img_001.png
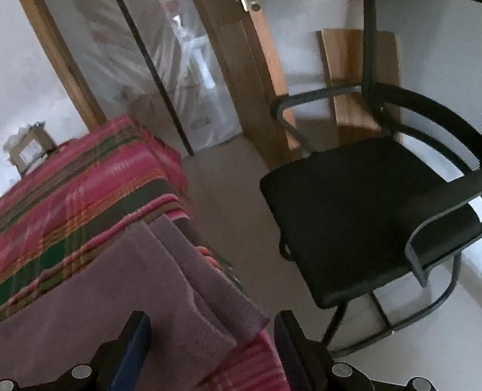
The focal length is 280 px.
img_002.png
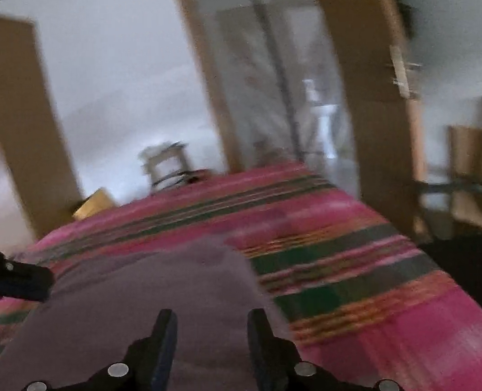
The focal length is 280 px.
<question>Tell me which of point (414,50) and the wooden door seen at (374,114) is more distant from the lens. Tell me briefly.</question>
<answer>It's the wooden door seen at (374,114).</answer>
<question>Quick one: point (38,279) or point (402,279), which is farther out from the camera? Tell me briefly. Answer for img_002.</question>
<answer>Point (402,279) is further away.</answer>
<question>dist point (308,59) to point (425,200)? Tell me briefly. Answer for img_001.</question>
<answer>~95.0 centimetres</answer>
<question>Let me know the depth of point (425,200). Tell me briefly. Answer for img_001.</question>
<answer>Point (425,200) sits about 30.8 centimetres away.</answer>
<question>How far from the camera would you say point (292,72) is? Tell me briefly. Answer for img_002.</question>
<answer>170.3 centimetres.</answer>
